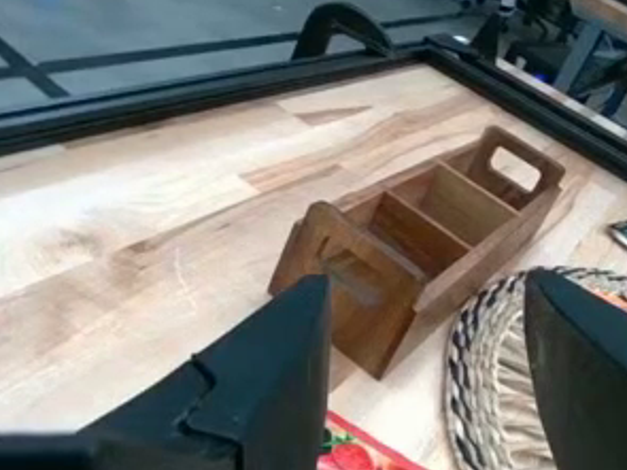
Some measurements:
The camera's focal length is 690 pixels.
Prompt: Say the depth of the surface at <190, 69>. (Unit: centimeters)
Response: 255.3 centimeters

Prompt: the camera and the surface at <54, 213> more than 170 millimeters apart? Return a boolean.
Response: true

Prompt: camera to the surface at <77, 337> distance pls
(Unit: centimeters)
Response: 31.7 centimeters

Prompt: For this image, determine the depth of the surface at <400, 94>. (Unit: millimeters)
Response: 695 millimeters

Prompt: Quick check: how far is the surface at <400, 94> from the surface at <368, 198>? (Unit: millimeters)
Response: 320 millimeters

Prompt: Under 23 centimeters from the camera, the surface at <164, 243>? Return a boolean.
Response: false

